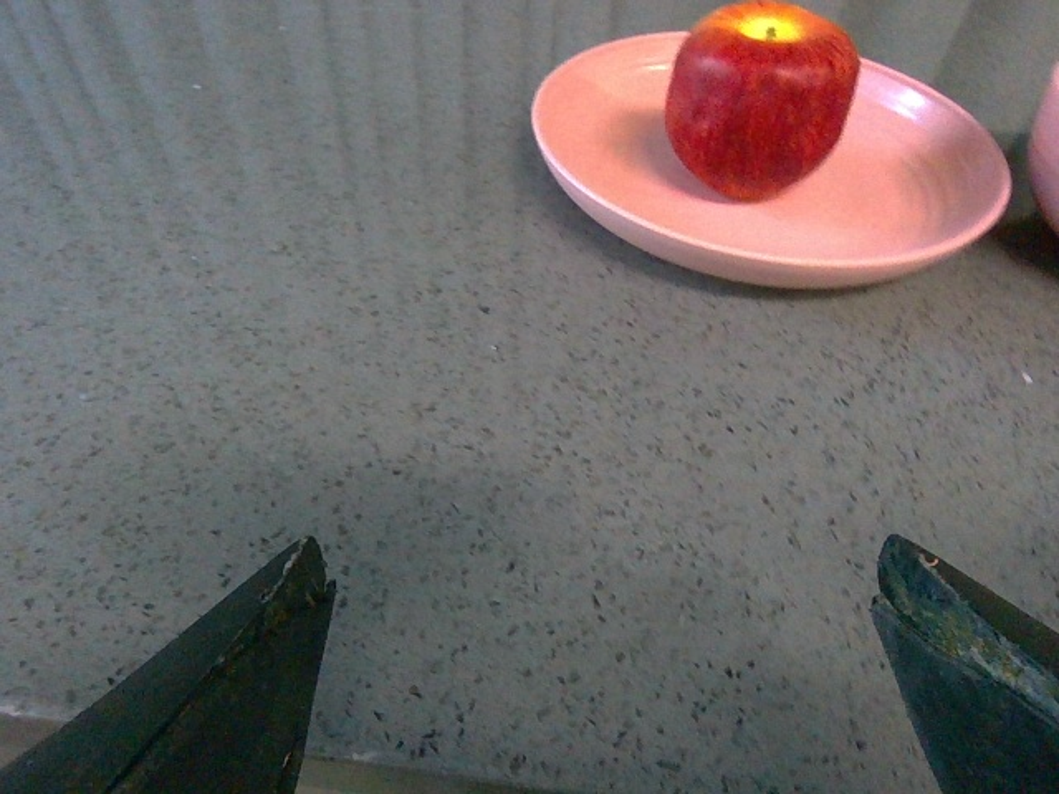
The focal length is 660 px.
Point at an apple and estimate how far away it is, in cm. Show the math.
Location: (758, 98)
Opposite edges: (670, 78), (845, 122)
Span in the image = sqrt((845 - 670)^2 + (122 - 78)^2) = 180 px
Real span: about 6.9 cm
Depth = focal length * real span / span in the image = 660 * 6.9 / 180 = 25.3 cm
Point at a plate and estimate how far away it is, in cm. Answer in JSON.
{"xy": [914, 182], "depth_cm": 29.1}
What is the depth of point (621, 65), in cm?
33.3
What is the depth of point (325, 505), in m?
0.185
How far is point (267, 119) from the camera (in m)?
0.334
